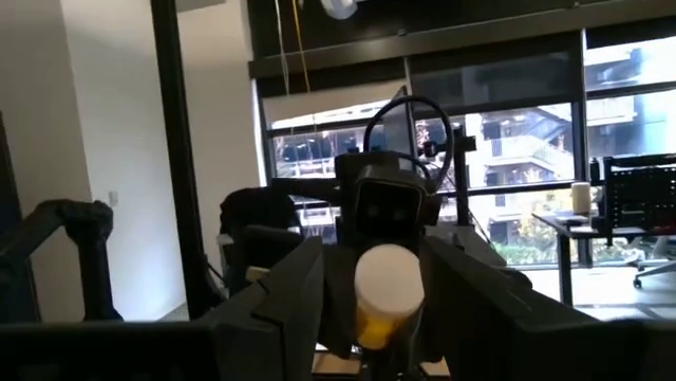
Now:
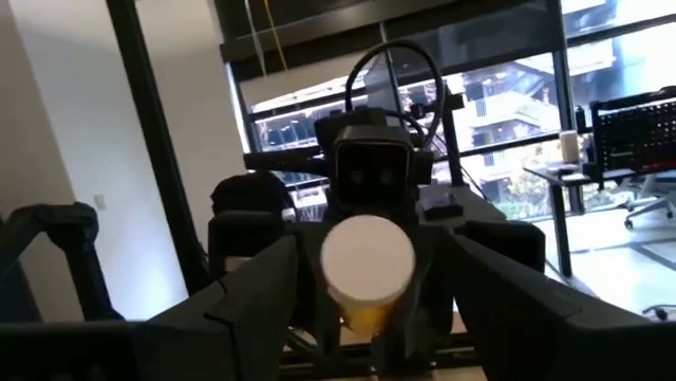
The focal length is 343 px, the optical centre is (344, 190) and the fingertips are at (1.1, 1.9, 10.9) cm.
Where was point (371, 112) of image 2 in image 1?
[386, 154]
